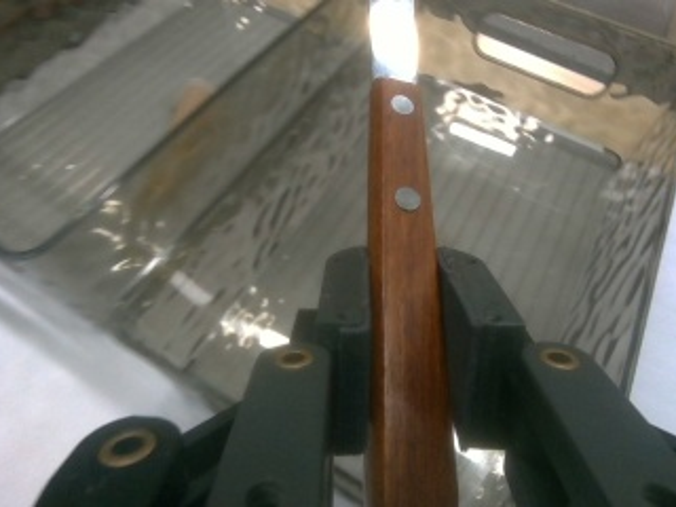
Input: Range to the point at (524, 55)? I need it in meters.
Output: It's 0.277 m away.
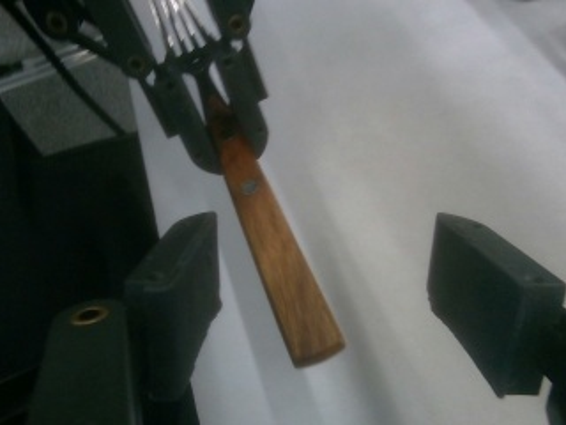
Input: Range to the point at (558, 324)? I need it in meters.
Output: It's 0.067 m away.
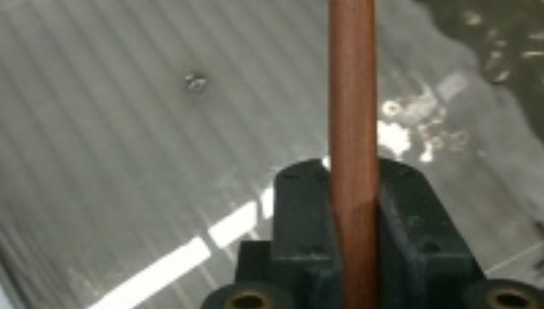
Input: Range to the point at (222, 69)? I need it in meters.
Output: It's 0.229 m away.
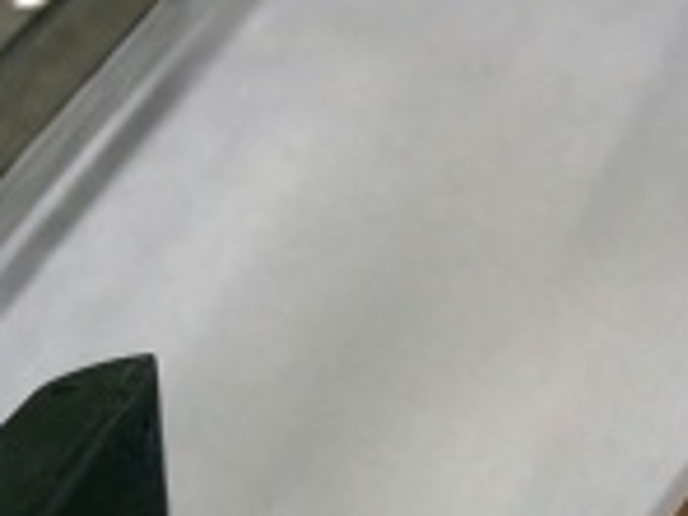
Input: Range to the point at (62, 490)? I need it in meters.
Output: It's 0.076 m away.
